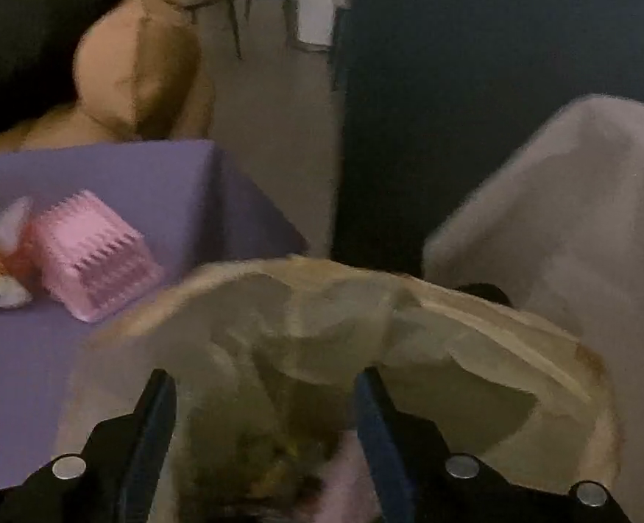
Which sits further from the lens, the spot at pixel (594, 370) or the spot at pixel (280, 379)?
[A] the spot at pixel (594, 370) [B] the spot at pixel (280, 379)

[B] the spot at pixel (280, 379)

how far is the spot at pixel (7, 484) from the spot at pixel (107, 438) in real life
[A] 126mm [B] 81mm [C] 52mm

[A] 126mm

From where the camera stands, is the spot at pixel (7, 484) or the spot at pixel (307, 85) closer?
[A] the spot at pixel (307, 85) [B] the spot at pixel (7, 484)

[B] the spot at pixel (7, 484)

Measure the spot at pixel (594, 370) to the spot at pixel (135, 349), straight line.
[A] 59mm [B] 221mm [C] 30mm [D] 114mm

[B] 221mm

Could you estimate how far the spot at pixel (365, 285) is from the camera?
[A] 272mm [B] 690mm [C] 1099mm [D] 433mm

[A] 272mm

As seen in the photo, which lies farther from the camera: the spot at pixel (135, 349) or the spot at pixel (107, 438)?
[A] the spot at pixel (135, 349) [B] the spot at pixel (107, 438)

[A] the spot at pixel (135, 349)

